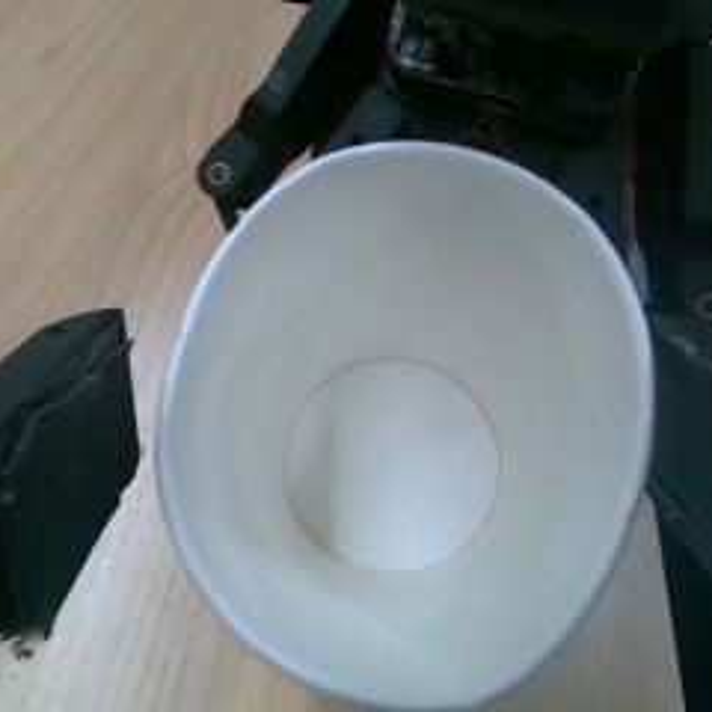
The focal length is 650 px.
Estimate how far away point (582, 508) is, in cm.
8.8
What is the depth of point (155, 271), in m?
0.287
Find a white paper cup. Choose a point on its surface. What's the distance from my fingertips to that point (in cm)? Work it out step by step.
Where the fingertips would meet: at (398, 367), depth ~ 11.2 cm
White paper cup: at (404, 425), depth ~ 12.6 cm
Forward = object depth - fingertip depth = 12.6 - 11.2 = 1.4 cm
Right of the fingertips ~ 0.3 cm
Down from the fingertips ~ 1.2 cm
Straight-line distance = sqrt(forward**2 + right**2 + down**2) = sqrt(1.4**2 + 0.3**2 + 1.2**2) = 1.9 cm
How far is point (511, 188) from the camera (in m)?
0.099
